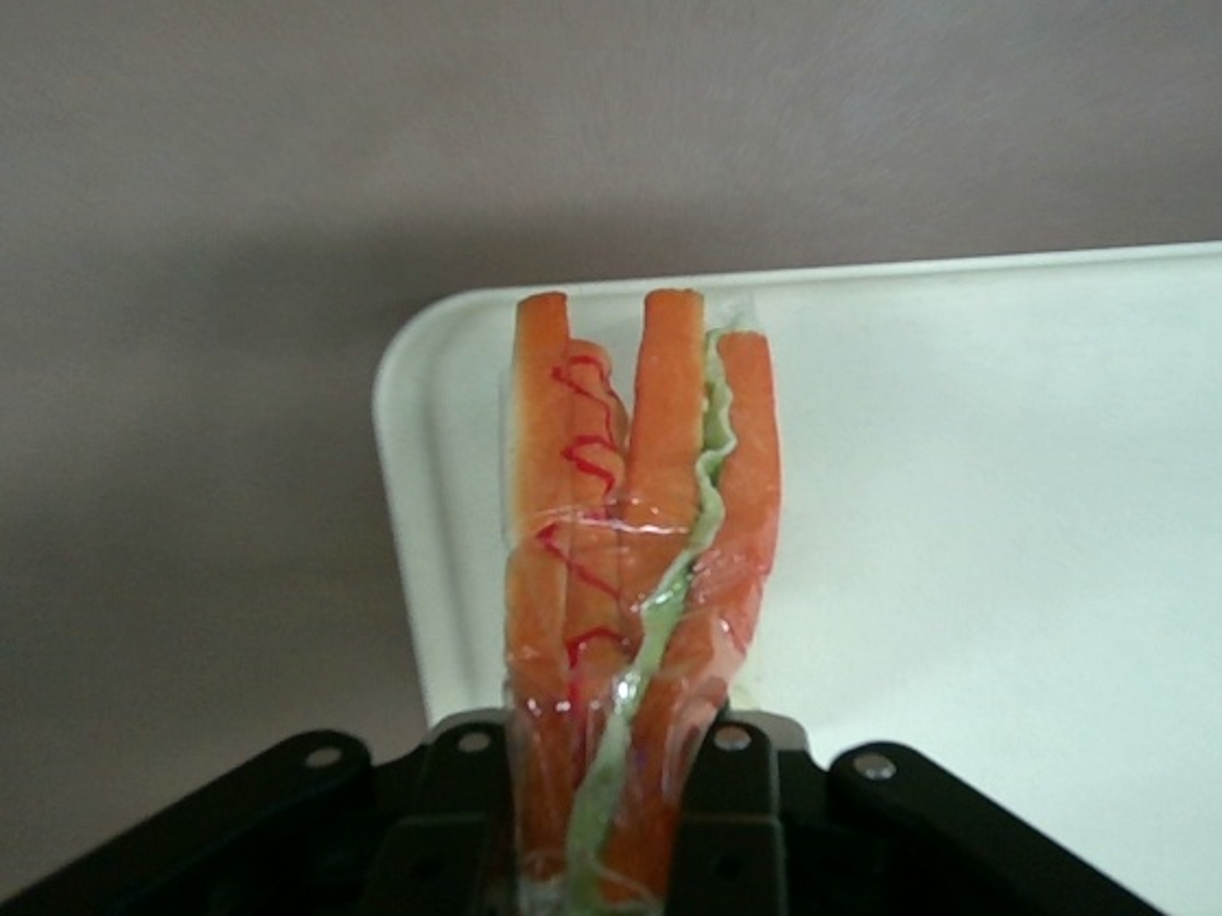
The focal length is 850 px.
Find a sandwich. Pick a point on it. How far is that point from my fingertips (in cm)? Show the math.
Where the fingertips would meet: pixel (642, 674), depth ≈ 16.3 cm
Sandwich: pixel (637, 591), depth ≈ 12.1 cm
Ahead = object depth - fingertip depth = 12.1 - 16.3 = -4.2 cm
Right of the fingertips ≈ 0.2 cm
Down from the fingertips ≈ -2.6 cm
Distance = √(ahead² + right² + down²) = √((-4.2)² + 0.2² + (-2.6)²) = 4.9 cm
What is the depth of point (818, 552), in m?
0.267
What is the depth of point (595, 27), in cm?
22.5
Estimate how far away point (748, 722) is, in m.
0.128
